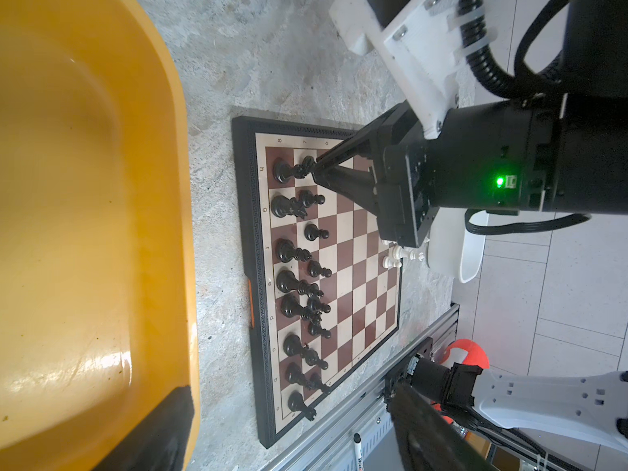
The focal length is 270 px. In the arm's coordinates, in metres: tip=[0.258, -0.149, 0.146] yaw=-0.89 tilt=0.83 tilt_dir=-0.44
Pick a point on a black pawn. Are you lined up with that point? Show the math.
Black pawn: pixel (307, 164)
Spot straight below the gripper: (195, 333)
Gap right in the image ≈ 0.128 m
Gap up in the image ≈ 0.097 m
Image right, in the arm's axes = (cos(yaw), sin(yaw)) = (cos(-0.89), sin(-0.89)) = (0.629, -0.777)
Image up, in the arm's axes = (-sin(yaw), cos(yaw)) = (0.777, 0.629)
Move = gap right × image right + gap up × image up = 0.128 × (0.629, -0.777) + 0.097 × (0.777, 0.629) = (0.156, -0.038) m
Goal = tip + move = (0.258, -0.149) + (0.156, -0.038) = (0.414, -0.187) m
Distance to move = √(0.156² + (-0.038)²) = 0.161 m
Lined up (within 0.02 m)? 0.161 ≥ 0.02, so no
